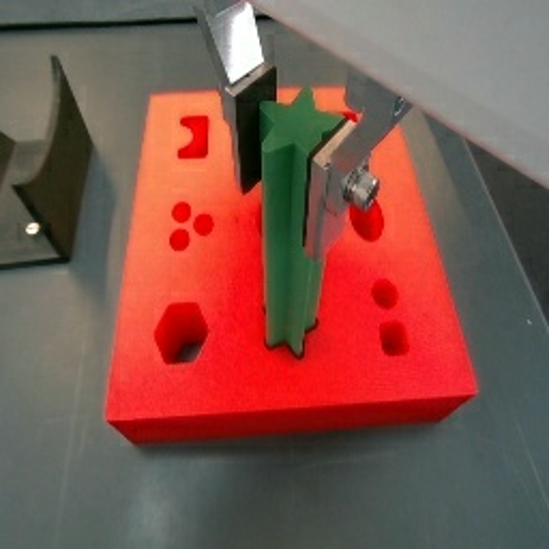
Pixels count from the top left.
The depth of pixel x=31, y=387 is 24.9 cm.
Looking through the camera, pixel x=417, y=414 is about 22.7 cm away.
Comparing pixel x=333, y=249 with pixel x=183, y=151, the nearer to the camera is pixel x=333, y=249.
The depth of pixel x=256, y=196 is 26.6 cm.
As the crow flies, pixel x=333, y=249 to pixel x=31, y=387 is 23.9 cm.
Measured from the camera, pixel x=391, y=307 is 23.6 cm away.
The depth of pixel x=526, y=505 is 22.5 cm.
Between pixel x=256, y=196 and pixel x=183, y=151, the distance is 7.6 cm.
